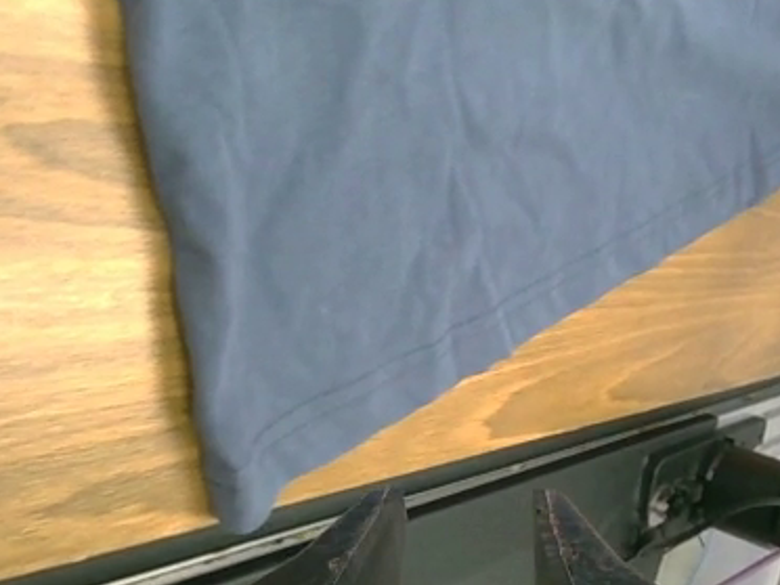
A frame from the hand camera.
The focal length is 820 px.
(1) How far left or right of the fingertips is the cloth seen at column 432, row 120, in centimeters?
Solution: Left: 1.6 cm
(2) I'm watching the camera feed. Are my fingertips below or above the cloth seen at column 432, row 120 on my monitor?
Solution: Below
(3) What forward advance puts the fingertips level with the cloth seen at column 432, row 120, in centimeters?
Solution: 16.8 cm
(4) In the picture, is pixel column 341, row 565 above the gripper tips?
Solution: No
